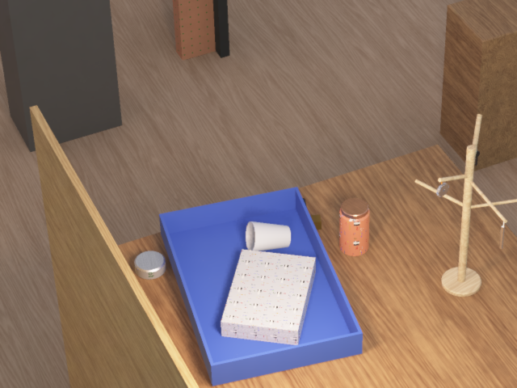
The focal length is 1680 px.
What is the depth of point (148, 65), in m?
6.584
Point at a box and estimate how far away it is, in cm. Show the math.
Pixel: (269, 297)
Endpoints: (229, 292), (308, 301)
Size in the image = √((308 − 229)² + (301 − 292)²) = 80 px
True size ≈ 21.1 cm
Depth = focal length × true size / size in the image = 1680 × 21.1 / 80 = 443.1 cm
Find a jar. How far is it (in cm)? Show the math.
Pixel: (354, 227)
Endpoints: (354, 198), (354, 255)
Size in the image = 255 − 198 = 57 px
True size ≈ 16.3 cm
Depth = focal length × true size / size in the image = 1680 × 16.3 / 57 = 480.4 cm
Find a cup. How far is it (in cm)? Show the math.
Pixel: (266, 236)
Endpoints: (245, 236), (290, 236)
Size in the image = 290 − 245 = 45 px
True size ≈ 12.7 cm
Depth = focal length × true size / size in the image = 1680 × 12.7 / 45 = 474.1 cm
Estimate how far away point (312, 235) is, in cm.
462.8
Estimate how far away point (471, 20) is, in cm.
575.9
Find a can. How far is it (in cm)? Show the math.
Pixel: (149, 265)
Endpoints: (134, 265), (165, 265)
Size in the image = 165 − 134 = 31 px
True size ≈ 8.4 cm
Depth = focal length × true size / size in the image = 1680 × 8.4 / 31 = 455.2 cm
